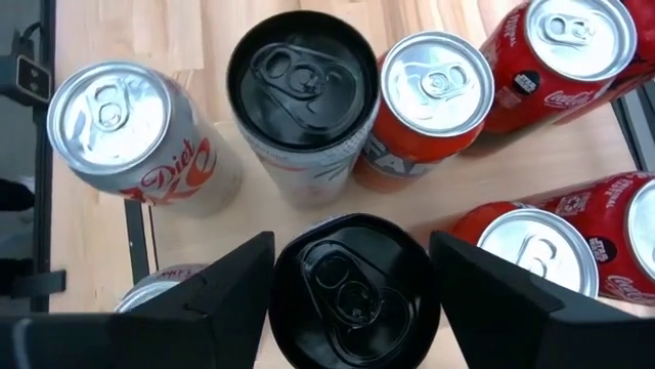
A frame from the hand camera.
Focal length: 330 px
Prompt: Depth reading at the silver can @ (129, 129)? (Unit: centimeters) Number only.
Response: 14.7

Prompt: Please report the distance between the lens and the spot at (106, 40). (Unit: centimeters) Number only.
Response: 43.3

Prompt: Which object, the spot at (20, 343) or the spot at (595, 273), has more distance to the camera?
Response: spot at (595, 273)

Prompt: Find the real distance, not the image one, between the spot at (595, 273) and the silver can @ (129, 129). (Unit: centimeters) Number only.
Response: 21.5

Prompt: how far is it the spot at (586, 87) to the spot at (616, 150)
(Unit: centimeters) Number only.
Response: 16.9

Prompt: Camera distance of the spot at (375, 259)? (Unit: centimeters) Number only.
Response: 10.7

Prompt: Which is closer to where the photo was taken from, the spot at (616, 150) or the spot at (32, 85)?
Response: spot at (616, 150)

